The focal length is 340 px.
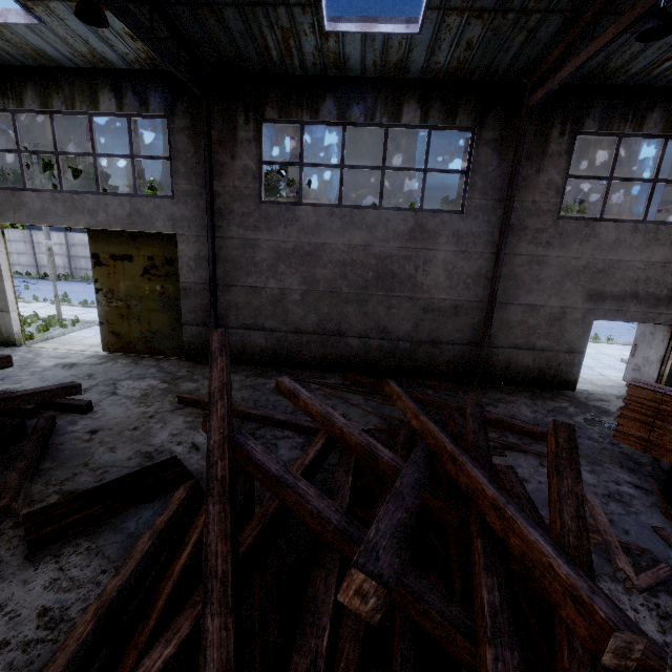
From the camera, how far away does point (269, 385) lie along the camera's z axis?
362 inches

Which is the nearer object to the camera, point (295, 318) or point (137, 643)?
point (137, 643)

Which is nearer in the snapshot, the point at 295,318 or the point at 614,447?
the point at 614,447

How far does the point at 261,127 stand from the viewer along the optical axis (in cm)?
888

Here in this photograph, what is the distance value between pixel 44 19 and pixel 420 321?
1104 centimetres

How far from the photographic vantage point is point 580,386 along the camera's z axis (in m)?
10.7

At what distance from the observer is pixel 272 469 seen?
375 cm

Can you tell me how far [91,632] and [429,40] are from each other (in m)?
10.4

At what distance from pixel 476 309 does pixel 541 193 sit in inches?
132

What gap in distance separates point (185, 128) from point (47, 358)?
792 cm

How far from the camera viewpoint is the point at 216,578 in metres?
2.79

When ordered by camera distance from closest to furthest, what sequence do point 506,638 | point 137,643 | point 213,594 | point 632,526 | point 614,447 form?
point 506,638
point 213,594
point 137,643
point 632,526
point 614,447

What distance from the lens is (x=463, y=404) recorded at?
821 cm

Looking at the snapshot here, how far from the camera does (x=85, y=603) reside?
3553mm

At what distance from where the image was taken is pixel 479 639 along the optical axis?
2.37 m

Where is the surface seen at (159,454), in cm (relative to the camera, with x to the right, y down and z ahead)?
(-318, 213, 605)

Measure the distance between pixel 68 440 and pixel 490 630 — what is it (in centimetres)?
726

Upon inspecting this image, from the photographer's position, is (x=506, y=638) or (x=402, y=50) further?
(x=402, y=50)

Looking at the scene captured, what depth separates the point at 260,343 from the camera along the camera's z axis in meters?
10.3

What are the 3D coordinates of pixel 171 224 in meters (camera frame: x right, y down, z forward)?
(-4.70, -3.20, 9.61)

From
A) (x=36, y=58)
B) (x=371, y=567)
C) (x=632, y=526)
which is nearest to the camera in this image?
(x=371, y=567)

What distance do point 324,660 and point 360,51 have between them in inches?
396

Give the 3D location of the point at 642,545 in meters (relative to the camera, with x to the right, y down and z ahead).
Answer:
(4.27, 2.92, 4.69)
